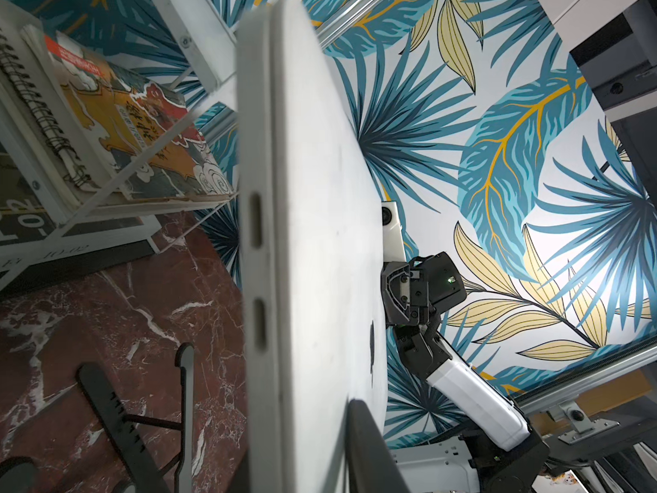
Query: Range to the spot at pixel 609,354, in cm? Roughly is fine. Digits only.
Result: 76
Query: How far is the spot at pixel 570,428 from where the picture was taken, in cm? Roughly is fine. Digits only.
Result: 75
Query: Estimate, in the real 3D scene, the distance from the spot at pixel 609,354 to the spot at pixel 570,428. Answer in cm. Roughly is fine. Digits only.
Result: 20
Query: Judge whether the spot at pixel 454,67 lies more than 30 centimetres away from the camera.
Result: yes
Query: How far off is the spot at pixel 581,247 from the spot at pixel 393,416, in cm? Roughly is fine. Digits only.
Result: 63
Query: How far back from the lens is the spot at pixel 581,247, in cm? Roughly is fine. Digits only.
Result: 72
